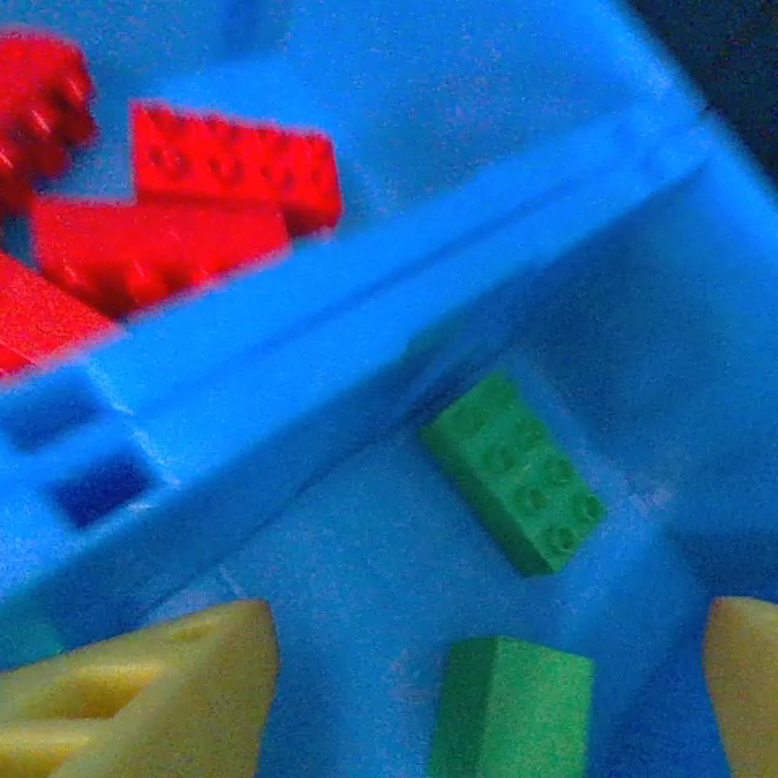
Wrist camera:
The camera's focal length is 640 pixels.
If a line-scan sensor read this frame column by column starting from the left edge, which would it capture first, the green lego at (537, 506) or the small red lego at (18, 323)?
The small red lego.

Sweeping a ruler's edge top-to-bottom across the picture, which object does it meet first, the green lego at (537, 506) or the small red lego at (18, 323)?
The small red lego.

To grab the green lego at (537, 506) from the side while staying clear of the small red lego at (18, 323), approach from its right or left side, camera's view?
Right.

